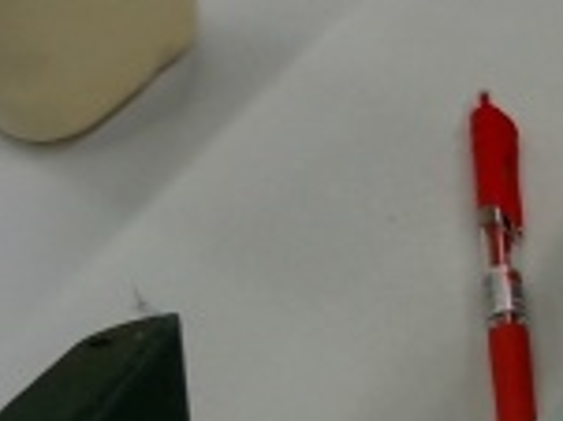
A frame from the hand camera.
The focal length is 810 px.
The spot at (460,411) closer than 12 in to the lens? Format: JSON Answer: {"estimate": true}
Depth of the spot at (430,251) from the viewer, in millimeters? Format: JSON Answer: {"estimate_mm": 252}
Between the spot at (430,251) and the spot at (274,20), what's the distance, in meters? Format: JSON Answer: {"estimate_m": 0.123}
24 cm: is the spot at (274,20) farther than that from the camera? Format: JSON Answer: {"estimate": true}
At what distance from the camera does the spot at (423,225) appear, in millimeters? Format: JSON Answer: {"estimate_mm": 259}
